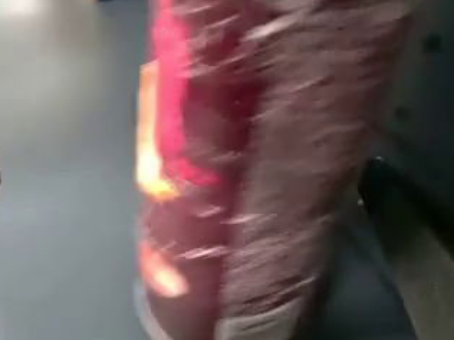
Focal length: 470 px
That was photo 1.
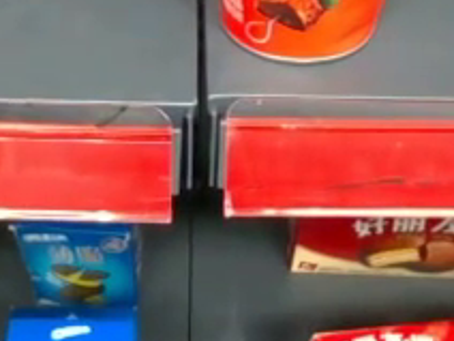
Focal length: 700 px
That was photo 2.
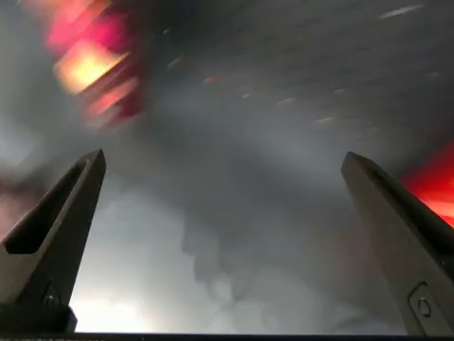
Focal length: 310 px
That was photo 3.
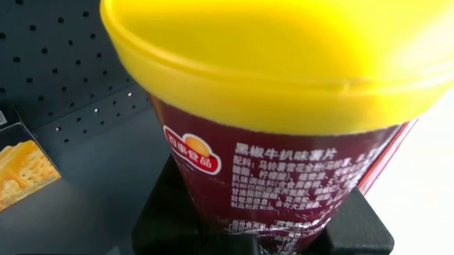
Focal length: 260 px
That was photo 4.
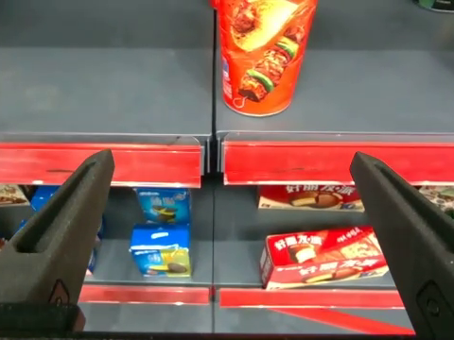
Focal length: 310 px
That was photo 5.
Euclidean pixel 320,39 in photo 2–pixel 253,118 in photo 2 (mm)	42
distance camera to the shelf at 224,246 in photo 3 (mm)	314
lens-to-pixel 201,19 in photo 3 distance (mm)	294
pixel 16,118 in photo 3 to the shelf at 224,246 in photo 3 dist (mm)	296
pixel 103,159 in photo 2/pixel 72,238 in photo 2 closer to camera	pixel 103,159 in photo 2
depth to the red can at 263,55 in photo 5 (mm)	238
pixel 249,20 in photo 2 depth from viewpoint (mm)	274
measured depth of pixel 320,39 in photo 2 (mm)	273
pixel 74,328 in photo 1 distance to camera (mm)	185
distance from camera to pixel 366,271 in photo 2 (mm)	665
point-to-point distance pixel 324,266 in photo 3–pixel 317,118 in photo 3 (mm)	153
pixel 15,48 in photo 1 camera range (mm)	335
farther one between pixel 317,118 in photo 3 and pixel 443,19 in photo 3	pixel 317,118 in photo 3
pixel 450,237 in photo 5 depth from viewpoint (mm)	85
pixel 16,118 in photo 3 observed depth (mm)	357
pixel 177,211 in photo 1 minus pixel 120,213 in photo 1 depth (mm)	-114
